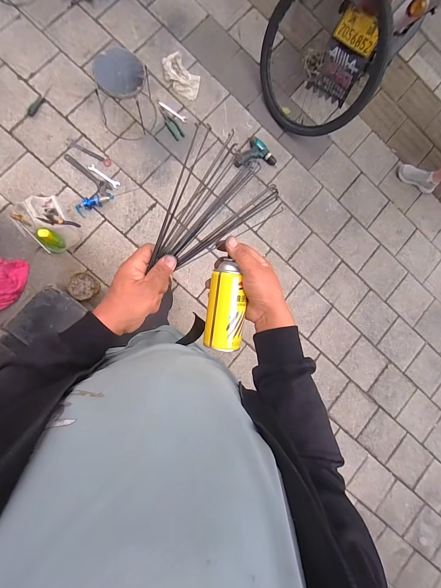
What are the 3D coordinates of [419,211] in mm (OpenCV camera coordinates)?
(1172, -484, 1649)

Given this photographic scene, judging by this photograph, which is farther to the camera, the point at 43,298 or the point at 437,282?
the point at 437,282

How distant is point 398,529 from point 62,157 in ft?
8.956

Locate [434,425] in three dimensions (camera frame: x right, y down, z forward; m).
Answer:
(1.291, 0.792, 1.689)

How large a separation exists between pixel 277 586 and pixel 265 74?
1848mm

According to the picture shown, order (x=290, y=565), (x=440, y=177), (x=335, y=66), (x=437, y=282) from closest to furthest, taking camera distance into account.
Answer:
(x=290, y=565)
(x=335, y=66)
(x=440, y=177)
(x=437, y=282)

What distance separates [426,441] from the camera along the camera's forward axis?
1.678 m

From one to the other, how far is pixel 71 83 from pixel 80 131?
245mm

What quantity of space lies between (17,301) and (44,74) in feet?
3.695

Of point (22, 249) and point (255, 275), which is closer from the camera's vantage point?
point (255, 275)

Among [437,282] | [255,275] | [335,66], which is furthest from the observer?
[437,282]

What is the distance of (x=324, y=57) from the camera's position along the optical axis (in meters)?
1.276

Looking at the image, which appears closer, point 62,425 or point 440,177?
point 62,425

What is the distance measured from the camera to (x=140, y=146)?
4.800ft

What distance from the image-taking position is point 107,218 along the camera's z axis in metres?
1.420

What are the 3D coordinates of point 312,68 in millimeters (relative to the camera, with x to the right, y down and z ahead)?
(427, -1051, 1305)

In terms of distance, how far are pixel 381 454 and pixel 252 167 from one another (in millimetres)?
1802

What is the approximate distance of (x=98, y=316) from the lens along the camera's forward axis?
38.9 cm

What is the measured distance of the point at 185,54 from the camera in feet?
4.872

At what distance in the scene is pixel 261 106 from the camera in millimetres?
1552

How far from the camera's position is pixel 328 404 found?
1.607 meters

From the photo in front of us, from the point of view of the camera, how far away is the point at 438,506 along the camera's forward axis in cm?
166.6

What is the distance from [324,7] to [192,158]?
121.6 centimetres
